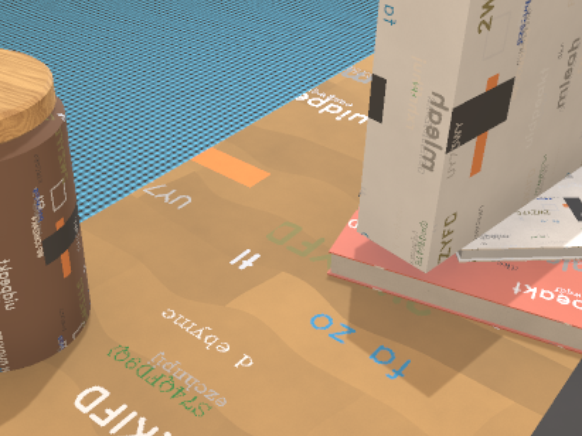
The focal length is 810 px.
(1) ok so point (132, 211) and point (490, 136), which one is further away from the camera in this shot
Solution: Point (132, 211)
(2) What's the depth of point (568, 208) in this frame? Round it.
Solution: 52 cm
(3) How far from the camera would you say point (408, 125) is? Round it.
Solution: 42 cm
(4) So how far away from us is point (561, 105) in this picture? Round it.
Solution: 49 cm
(5) Compute the depth of point (579, 111) in camera coordinates. Round it.
Solution: 52 cm
(6) How far from the camera would you say point (354, 104) is? Round it.
Solution: 69 cm
(7) If you measured straight from point (561, 105) to point (408, 125) with a ruler, what would you get? Round it.
Solution: 12 cm
